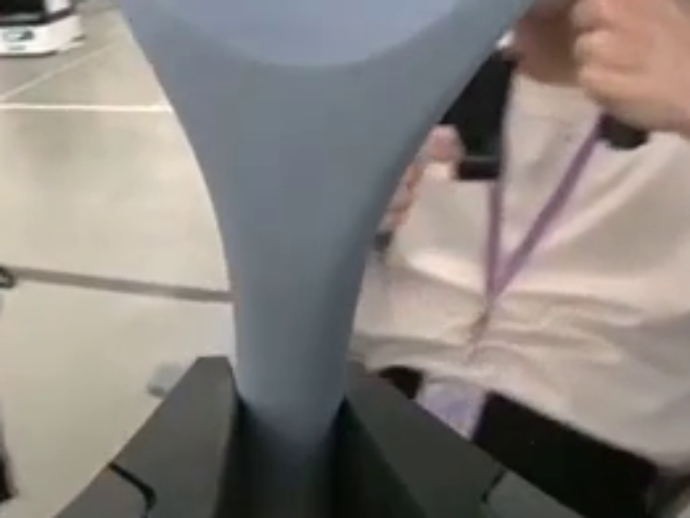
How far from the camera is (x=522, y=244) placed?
811mm

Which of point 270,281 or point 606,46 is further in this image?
point 606,46

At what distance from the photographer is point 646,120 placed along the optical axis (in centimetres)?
51.1

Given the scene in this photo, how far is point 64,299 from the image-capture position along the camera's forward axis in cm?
253.3

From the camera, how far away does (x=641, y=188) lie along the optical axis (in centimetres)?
76.5

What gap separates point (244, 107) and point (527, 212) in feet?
2.444

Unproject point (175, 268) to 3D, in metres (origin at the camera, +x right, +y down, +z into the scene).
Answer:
(-0.541, 0.029, 2.666)

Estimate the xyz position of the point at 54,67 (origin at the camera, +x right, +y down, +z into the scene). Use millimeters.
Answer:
(-1759, -1161, 4957)

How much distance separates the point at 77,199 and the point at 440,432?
3.303 meters

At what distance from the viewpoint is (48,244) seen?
9.380 feet

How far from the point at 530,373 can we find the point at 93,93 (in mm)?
4104

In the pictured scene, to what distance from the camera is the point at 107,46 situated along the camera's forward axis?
5157 millimetres

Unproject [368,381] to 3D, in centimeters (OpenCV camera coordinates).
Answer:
(0.2, 1.4, 10.0)

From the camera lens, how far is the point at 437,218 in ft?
2.789

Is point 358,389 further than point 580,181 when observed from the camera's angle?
No

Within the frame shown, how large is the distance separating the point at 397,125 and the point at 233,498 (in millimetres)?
40

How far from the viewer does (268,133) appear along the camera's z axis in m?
0.082

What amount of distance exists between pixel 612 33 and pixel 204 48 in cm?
45.6

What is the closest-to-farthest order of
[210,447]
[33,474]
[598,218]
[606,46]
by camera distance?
[210,447], [606,46], [598,218], [33,474]

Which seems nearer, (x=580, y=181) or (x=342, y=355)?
(x=342, y=355)

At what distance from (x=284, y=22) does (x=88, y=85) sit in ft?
16.027

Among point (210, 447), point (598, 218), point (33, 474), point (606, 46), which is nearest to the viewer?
point (210, 447)

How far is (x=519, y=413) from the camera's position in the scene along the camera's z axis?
79.4cm
